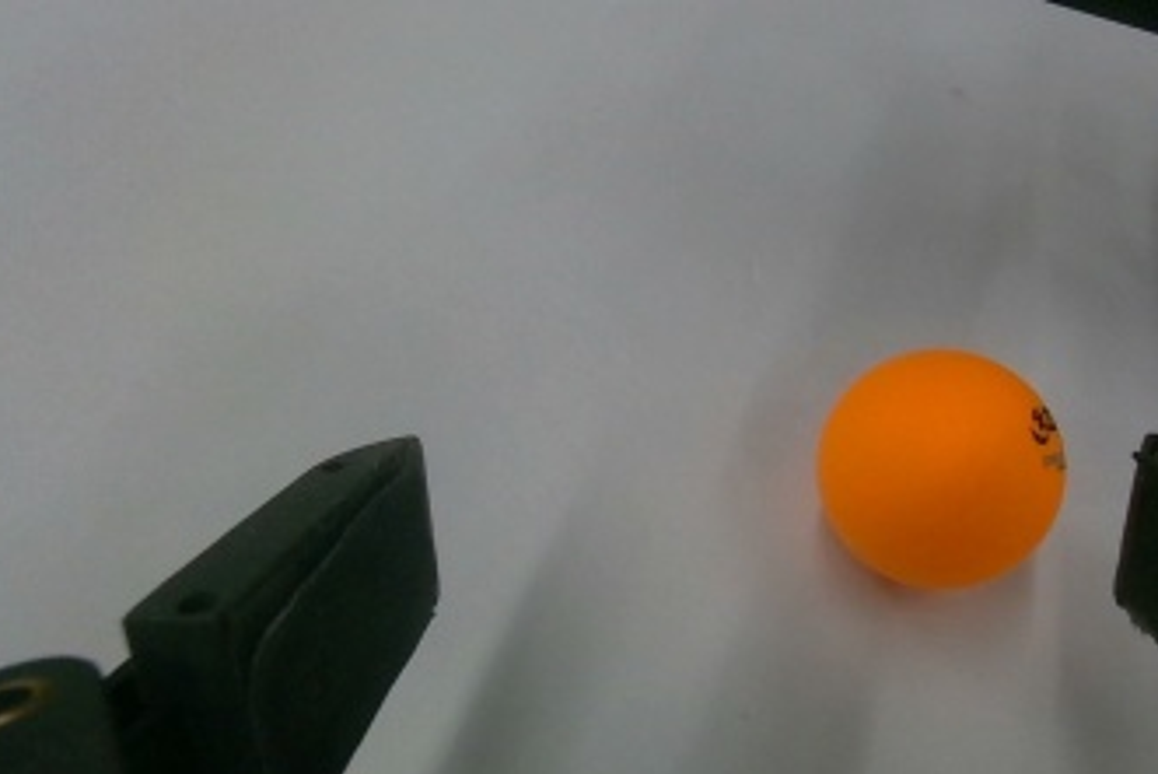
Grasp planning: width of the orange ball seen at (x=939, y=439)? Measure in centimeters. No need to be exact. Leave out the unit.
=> 4
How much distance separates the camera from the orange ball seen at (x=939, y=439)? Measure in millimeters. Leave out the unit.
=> 114
